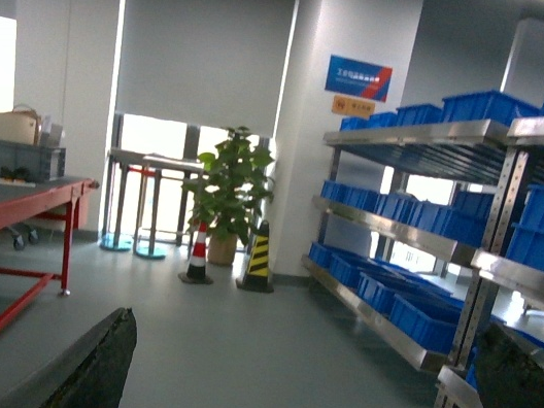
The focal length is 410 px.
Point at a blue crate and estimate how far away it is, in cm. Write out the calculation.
Position in the image: (496, 105)
Edges: (490, 119), (492, 90)
Size in the image = sqrt((492 - 490)^2 + (119 - 90)^2) = 29 px
Physical size: about 12.6 cm
Depth = focal length * physical size / size in the image = 410 * 12.6 / 29 = 178.1 cm
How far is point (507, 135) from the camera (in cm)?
172.1
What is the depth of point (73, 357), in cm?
8.1
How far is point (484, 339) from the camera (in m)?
0.097
